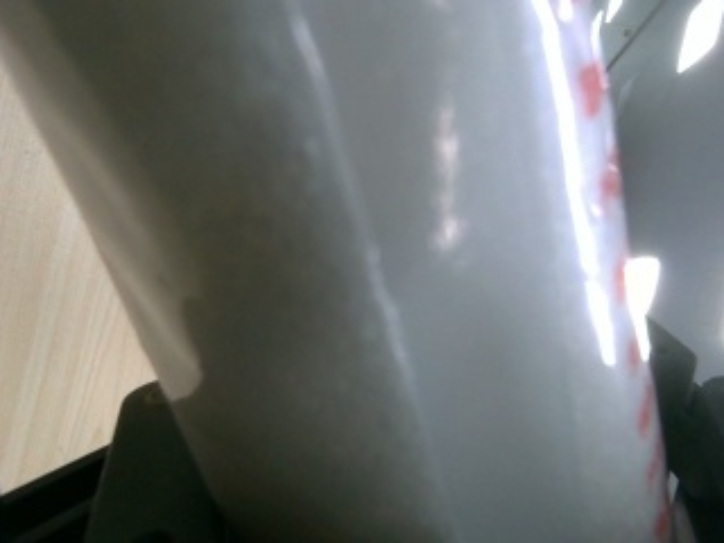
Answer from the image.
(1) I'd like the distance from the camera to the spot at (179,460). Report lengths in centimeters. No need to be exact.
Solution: 7cm.
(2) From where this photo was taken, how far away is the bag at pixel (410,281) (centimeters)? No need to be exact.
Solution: 5cm.
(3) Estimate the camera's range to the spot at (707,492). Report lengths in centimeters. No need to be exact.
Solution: 7cm.
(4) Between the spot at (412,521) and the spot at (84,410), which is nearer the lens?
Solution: The spot at (412,521).
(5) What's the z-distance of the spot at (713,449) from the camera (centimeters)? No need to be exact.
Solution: 7cm.
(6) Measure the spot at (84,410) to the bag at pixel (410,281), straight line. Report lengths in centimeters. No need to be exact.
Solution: 29cm.
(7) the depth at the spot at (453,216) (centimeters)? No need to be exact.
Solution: 5cm.
